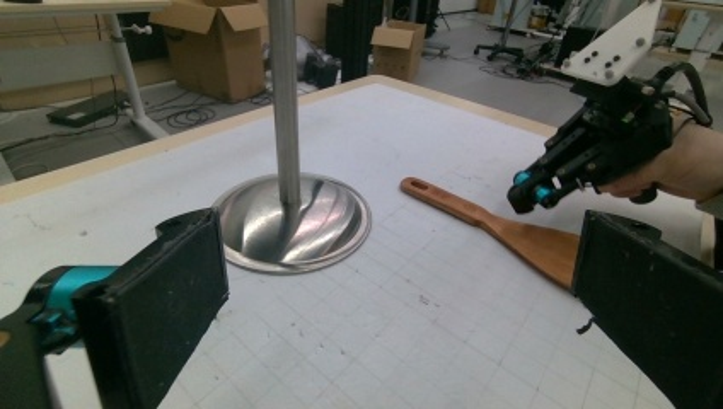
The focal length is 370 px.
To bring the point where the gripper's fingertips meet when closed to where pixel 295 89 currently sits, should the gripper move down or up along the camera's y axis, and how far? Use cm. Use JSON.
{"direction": "up", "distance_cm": 9.3}

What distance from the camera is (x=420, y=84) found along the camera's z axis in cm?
281.3

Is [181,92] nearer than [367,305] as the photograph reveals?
No

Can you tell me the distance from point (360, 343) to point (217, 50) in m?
2.205

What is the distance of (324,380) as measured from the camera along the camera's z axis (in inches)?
8.65

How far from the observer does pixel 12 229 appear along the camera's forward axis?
0.308 metres

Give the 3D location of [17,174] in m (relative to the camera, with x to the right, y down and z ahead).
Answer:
(-1.376, -0.119, 1.470)

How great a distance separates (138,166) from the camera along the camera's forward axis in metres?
0.400

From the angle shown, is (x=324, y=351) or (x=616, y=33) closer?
(x=324, y=351)

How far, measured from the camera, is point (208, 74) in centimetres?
218.2

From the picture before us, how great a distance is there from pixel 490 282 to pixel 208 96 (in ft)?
7.724

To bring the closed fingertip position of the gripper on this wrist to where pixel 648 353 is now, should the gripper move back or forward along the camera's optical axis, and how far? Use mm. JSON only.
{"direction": "back", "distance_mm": 42}

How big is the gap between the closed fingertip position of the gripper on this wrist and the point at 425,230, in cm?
23.4

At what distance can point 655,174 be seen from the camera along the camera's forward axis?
0.307 metres

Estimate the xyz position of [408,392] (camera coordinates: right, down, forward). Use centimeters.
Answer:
(2.7, 11.1, 21.7)

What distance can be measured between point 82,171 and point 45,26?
1872 millimetres

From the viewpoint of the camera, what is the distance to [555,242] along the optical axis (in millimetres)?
327

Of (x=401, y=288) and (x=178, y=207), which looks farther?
(x=178, y=207)

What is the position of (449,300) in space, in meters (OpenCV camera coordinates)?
(0.065, 0.072, 0.276)

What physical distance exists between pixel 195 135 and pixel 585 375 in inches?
18.45

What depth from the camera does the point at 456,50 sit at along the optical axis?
12.368ft

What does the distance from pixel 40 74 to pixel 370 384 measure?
6.574 ft

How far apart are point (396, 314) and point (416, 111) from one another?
15.65 inches

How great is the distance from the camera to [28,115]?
74.76 inches

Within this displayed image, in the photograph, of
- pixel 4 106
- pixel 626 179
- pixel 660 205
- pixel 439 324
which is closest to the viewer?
pixel 439 324

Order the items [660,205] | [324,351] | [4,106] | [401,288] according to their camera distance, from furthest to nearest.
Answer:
[4,106] → [660,205] → [401,288] → [324,351]

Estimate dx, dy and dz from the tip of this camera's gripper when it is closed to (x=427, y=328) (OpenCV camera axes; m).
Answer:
(0.035, 0.078, 0.141)
